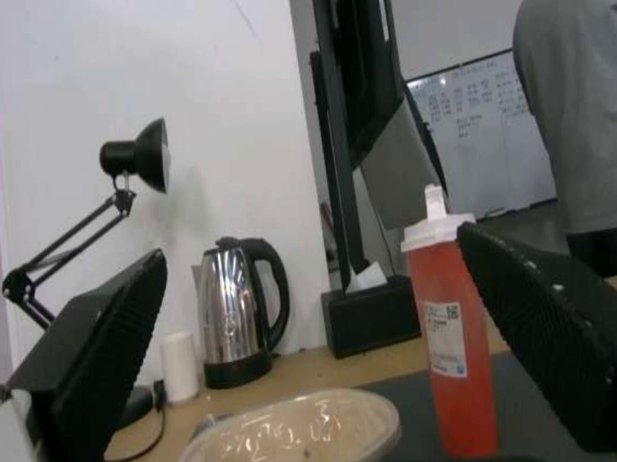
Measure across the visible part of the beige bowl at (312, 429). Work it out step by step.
Physical size: about 21.1 cm
Opposite edges: (194, 439), (399, 422)
Size in the image = sqrt((399 - 194)^2 + (439 - 422)^2) = 206 px
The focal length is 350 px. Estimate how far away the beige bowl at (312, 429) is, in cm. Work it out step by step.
Distance = focal length * physical size / size in the image = 350 * 21.1 / 206 = 35.8 cm
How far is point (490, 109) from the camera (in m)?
2.767
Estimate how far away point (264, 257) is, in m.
0.823
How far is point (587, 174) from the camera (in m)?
1.092
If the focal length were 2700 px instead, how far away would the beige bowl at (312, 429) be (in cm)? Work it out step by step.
Distance = focal length * physical size / size in the image = 2700 * 21.1 / 206 = 276.6 cm
